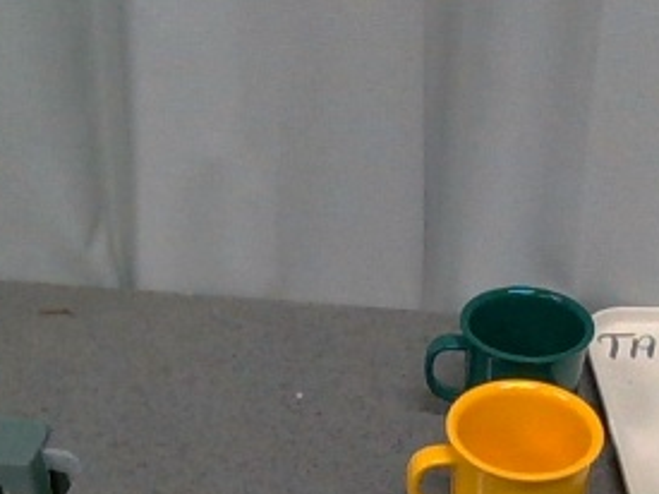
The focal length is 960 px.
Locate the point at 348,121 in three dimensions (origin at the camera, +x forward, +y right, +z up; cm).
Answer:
(63.0, 1.4, 7.9)

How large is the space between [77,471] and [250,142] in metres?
0.236

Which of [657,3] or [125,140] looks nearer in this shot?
[657,3]

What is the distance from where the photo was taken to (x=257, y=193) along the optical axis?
666 mm

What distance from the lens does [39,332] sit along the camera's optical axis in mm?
679

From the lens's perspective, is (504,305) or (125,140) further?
(125,140)

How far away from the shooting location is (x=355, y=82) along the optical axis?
0.618 m

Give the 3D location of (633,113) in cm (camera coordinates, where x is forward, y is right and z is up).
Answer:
(59.3, 19.0, 8.3)

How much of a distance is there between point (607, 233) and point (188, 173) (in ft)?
0.934

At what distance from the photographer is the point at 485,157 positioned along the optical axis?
0.631 m

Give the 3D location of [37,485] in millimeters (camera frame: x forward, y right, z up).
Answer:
(551, -163, -135)

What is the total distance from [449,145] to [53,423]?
0.985 ft

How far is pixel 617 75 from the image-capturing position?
58.5 cm

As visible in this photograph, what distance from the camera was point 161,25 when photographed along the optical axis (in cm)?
62.5

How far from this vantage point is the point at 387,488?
51.6 cm

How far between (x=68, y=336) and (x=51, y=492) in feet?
0.442

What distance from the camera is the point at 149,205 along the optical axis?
0.687 meters

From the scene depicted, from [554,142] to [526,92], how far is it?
0.038 m

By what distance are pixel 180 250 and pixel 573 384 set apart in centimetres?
30.8

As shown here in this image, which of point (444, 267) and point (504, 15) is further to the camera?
point (444, 267)

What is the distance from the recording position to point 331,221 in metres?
0.667
